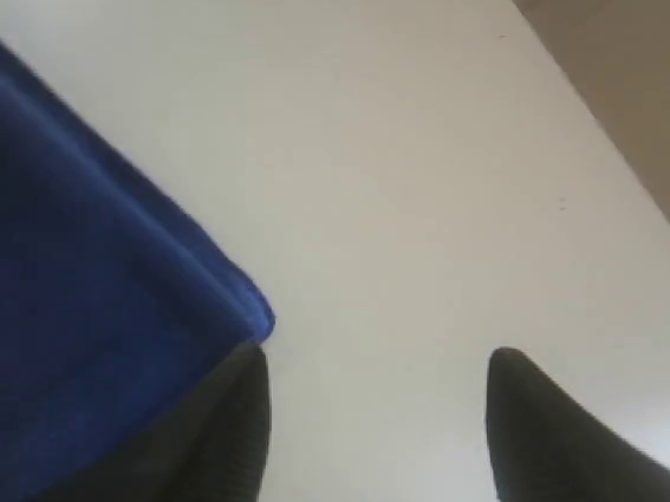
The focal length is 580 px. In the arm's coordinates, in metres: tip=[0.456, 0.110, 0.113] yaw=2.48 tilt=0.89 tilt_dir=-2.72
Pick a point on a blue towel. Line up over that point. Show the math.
Blue towel: at (124, 302)
Where the gripper would land: (221, 438)
Gap right in the image ~ -0.042 m
Gap up in the image ~ 0.039 m
Image right, in the arm's axes = (cos(yaw), sin(yaw)) = (cos(2.48), sin(2.48)) = (-0.789, 0.614)
Image up, in the arm's axes = (-sin(yaw), cos(yaw)) = (-0.614, -0.789)
Move = gap right * image right + gap up * image up = -0.042 * (-0.789, 0.614) + 0.039 * (-0.614, -0.789) = (0.009, -0.057) m
Goal = tip + move = (0.456, 0.110) + (0.009, -0.057) = (0.465, 0.053) m
Distance to move = sqrt(0.009**2 + (-0.057)**2) = 0.058 m
Lined up before the move (within 0.02 m)? 0.058 >= 0.02, so no
